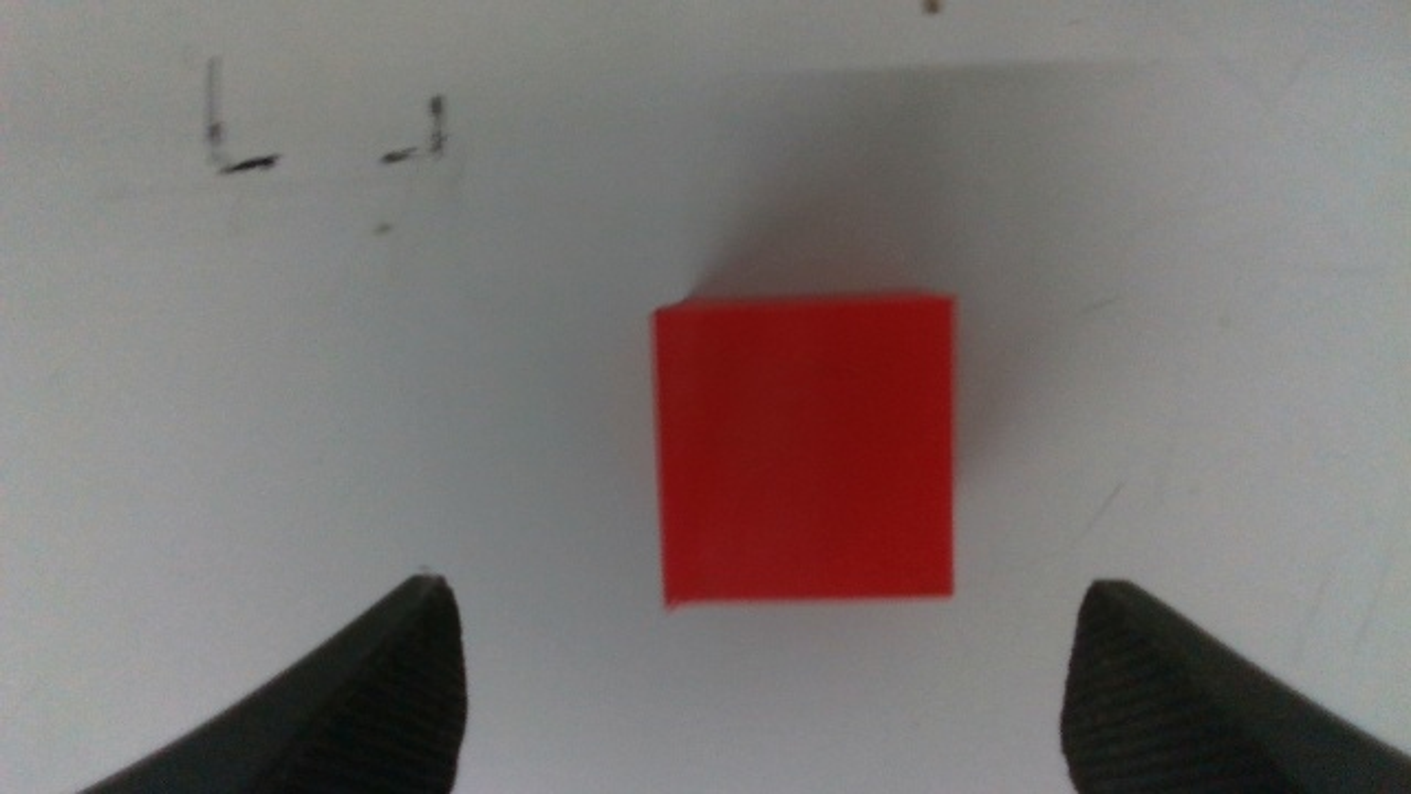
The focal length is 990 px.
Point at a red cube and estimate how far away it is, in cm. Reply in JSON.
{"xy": [810, 451], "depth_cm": 16.7}
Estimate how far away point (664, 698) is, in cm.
22.1
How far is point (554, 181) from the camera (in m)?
0.211
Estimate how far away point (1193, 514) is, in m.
0.208
